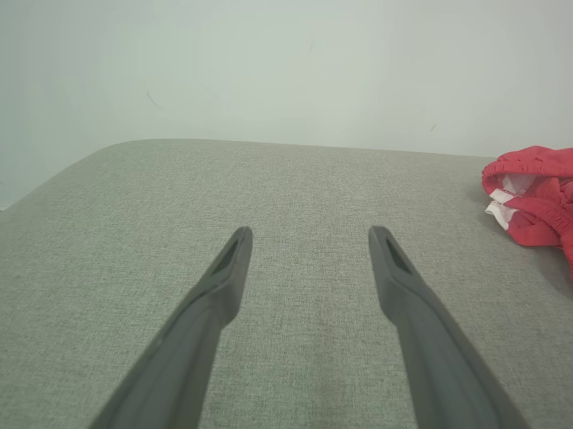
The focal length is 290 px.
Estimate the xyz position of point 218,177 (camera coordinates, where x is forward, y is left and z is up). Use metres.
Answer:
(0.360, 0.082, 0.045)

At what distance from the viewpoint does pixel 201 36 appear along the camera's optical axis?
0.558m

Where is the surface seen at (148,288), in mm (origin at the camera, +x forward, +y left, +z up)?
(220, 102, -56)

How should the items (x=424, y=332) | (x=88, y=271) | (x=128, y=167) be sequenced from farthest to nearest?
1. (x=128, y=167)
2. (x=88, y=271)
3. (x=424, y=332)

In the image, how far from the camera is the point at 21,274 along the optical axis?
9.32 inches

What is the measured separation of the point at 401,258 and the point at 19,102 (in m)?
0.877

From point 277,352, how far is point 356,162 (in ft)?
0.947

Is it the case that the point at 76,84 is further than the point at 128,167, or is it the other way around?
the point at 76,84

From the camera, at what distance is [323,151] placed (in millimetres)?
437

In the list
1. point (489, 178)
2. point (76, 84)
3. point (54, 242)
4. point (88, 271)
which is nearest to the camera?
point (88, 271)

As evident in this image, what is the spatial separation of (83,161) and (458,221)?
496 mm

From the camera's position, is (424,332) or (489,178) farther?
(489,178)

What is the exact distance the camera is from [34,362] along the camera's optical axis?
0.177 meters

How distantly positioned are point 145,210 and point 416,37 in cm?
54.7

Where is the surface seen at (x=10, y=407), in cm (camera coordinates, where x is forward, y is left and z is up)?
(15.6, 15.3, -10.7)

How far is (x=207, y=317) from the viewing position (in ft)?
0.245

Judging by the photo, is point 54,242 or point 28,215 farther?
point 28,215

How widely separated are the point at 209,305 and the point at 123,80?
68.5 centimetres

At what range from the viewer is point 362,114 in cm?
60.5

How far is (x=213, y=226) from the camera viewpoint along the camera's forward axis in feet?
0.904

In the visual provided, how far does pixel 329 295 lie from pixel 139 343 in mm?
130

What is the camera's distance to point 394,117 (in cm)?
60.2

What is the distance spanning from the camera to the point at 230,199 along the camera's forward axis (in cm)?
31.5
